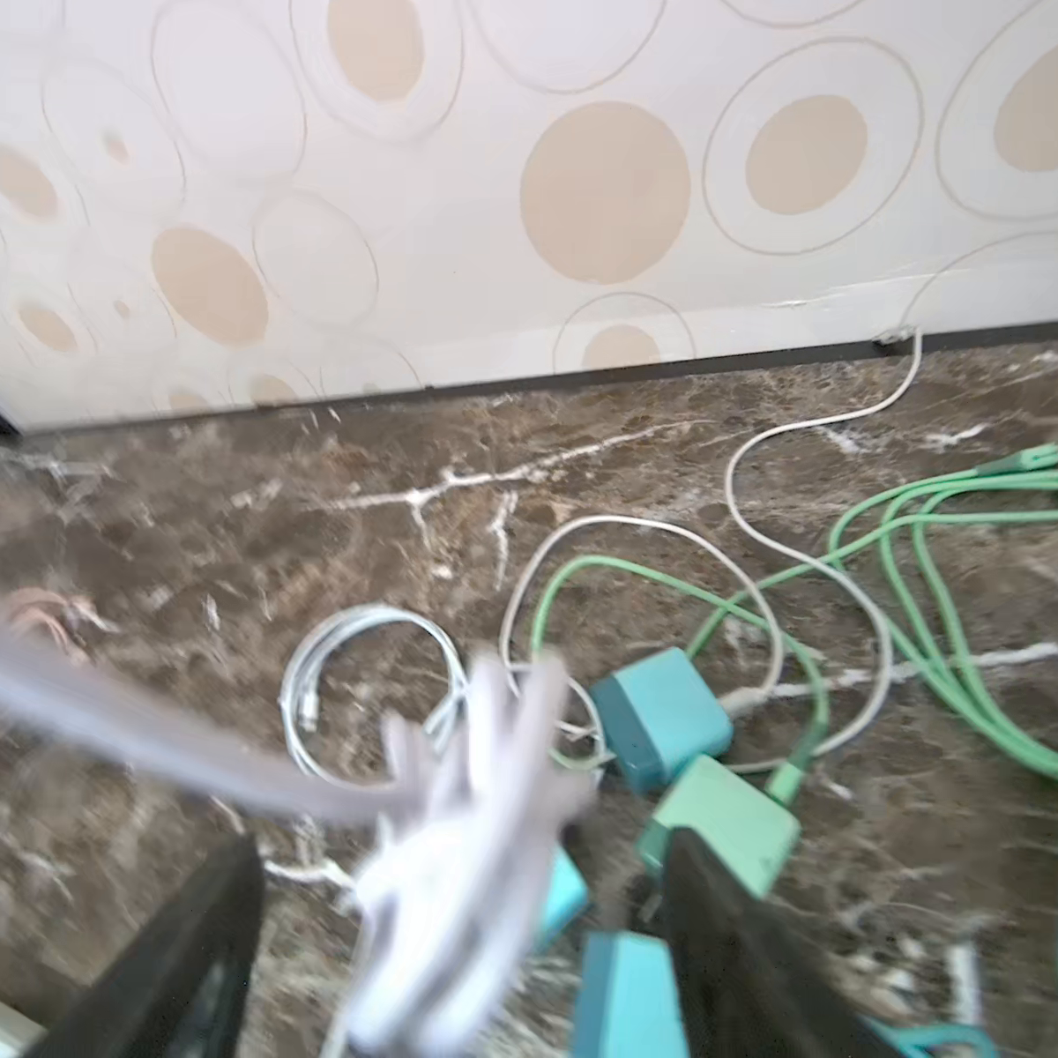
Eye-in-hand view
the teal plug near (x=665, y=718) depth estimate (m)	0.240
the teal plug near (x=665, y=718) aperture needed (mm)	48
